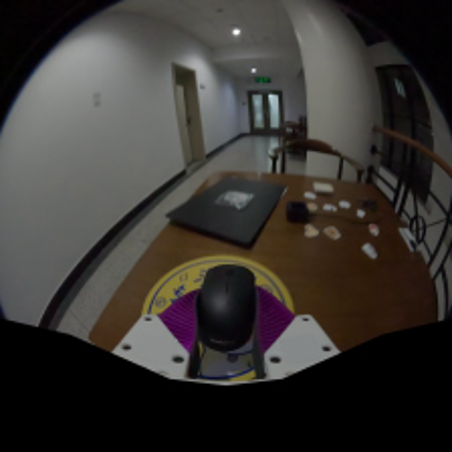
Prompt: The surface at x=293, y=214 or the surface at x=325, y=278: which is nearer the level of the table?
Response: The surface at x=325, y=278.

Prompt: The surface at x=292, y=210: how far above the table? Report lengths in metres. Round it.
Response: 0.03 m.

